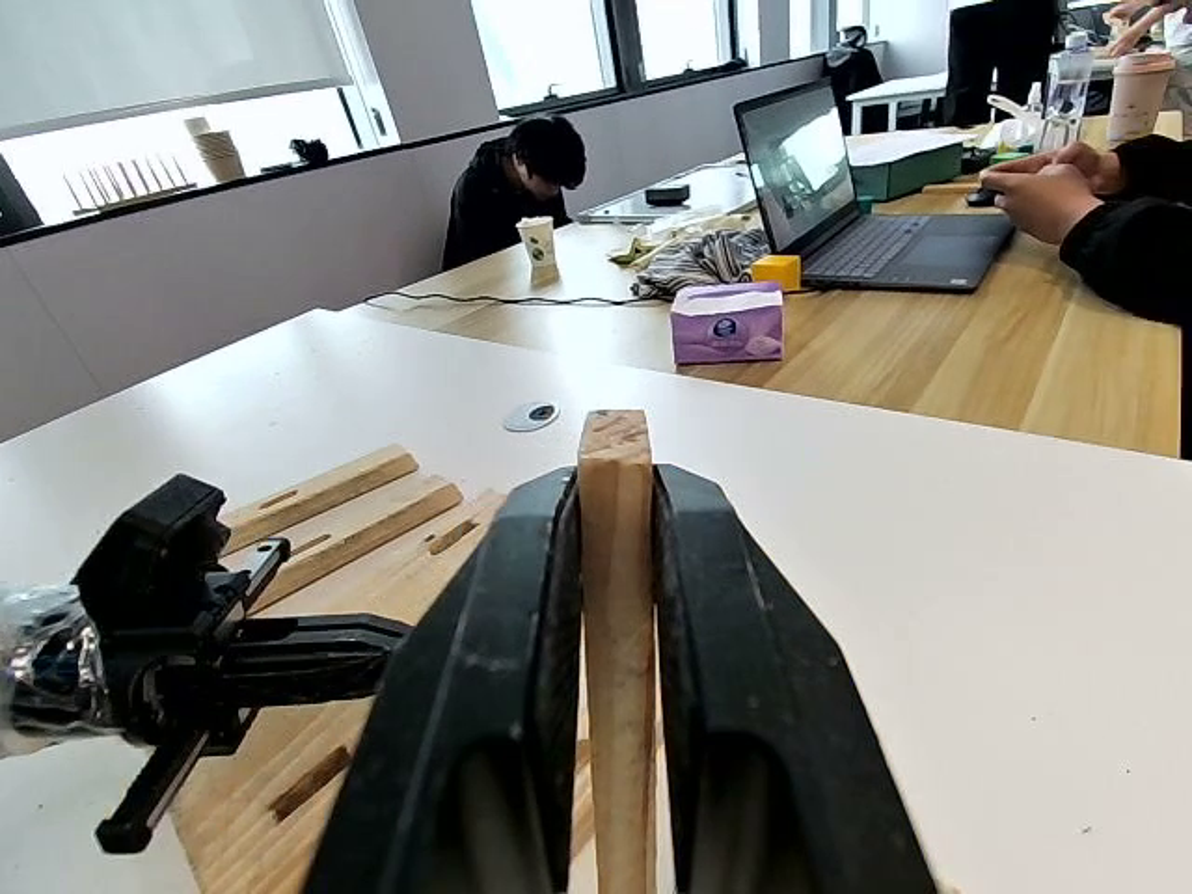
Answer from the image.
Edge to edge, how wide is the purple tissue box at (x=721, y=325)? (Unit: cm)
about 11.6 cm

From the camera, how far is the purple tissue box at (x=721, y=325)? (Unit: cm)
about 60.9 cm

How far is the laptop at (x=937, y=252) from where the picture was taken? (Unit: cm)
about 78.0 cm

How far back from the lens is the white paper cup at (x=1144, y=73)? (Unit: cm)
about 92.1 cm

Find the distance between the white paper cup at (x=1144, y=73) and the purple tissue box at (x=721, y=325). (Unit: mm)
about 986 mm

